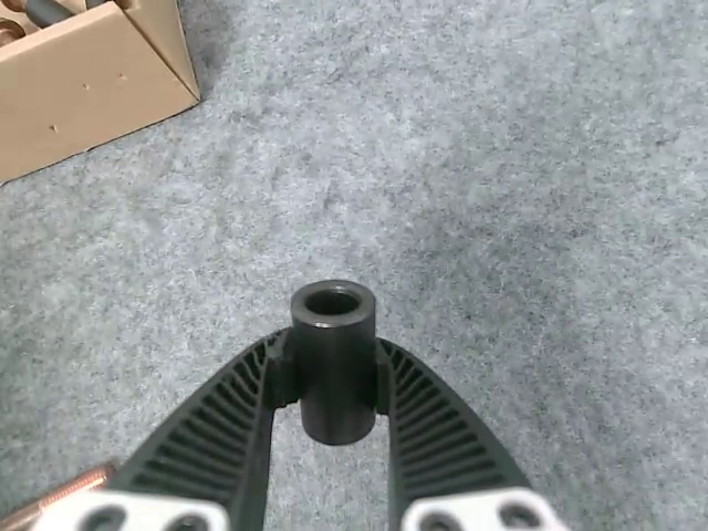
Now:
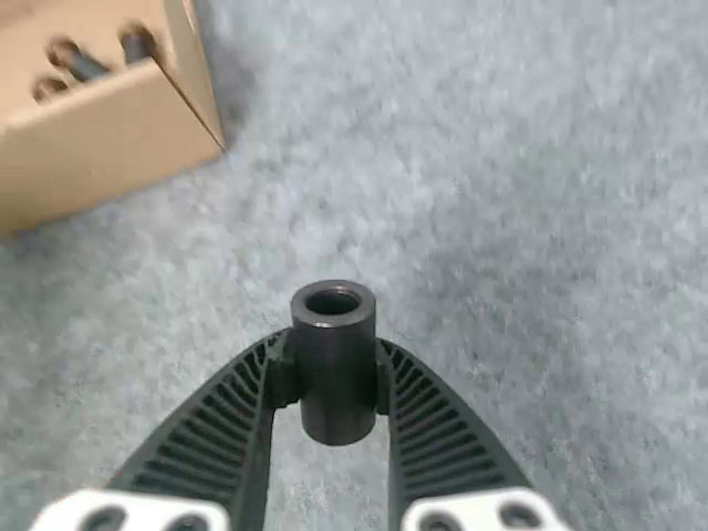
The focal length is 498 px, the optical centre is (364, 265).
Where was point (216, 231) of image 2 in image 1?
[193, 188]
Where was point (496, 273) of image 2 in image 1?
[492, 230]
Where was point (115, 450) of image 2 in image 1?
[97, 419]
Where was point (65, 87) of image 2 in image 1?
[24, 35]
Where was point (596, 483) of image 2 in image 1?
[590, 443]
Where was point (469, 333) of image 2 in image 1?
[463, 293]
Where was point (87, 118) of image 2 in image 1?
[45, 65]
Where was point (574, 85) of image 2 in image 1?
[577, 24]
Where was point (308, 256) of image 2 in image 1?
[292, 214]
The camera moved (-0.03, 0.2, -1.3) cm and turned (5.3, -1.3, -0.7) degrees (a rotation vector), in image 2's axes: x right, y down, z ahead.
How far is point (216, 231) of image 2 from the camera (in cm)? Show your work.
In image 1: (193, 188)
Lens distortion: small
Without the rotation = (193, 188) rotated by (-5.3, 1.3, 0.7) degrees = (208, 233)
Disparity in x = 208 − 216 = -8 px, too small to triangulate
Depth ≈ 26.7 cm
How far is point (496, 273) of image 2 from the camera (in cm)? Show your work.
In image 1: (492, 230)
Lens distortion: small
Without the rotation = (492, 230) rotated by (-5.3, 1.3, 0.7) degrees = (504, 278)
Disparity in x = 504 − 496 = 8 px, too small to triangulate
Depth ≈ 23.3 cm
